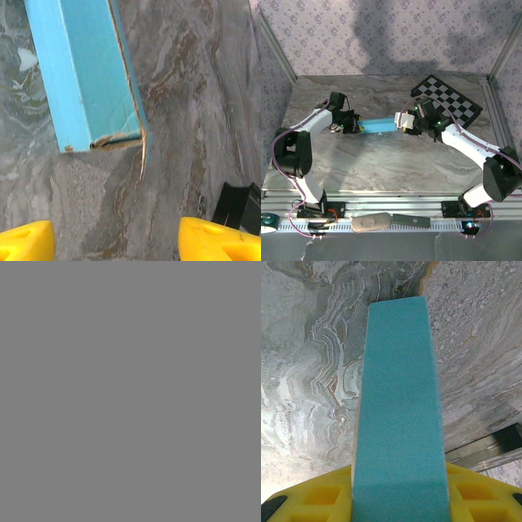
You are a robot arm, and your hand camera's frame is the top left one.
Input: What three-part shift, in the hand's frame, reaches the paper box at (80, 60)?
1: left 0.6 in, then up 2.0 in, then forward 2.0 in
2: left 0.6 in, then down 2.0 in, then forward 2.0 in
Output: 1
